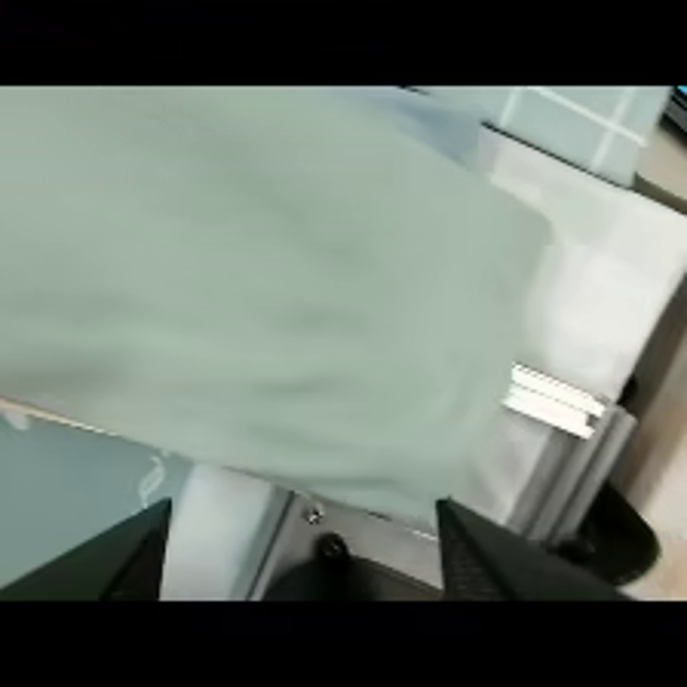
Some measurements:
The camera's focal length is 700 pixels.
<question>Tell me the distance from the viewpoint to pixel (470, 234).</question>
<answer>0.378 m.</answer>
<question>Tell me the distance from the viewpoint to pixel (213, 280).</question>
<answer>0.371 m.</answer>
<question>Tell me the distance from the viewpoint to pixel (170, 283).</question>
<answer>0.369 m.</answer>
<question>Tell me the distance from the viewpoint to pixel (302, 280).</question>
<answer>0.376 m.</answer>
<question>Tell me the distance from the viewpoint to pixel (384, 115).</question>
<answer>0.364 m.</answer>
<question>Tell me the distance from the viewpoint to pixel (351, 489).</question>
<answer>0.411 m.</answer>
